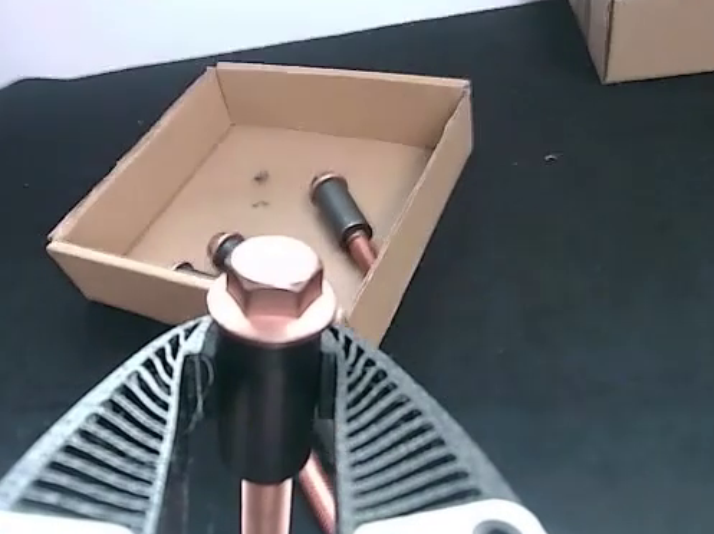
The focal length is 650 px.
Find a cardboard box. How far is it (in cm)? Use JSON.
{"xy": [227, 162], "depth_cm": 38.1}
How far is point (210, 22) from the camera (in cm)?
48.2
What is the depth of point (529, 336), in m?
0.26
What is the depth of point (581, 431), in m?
0.23
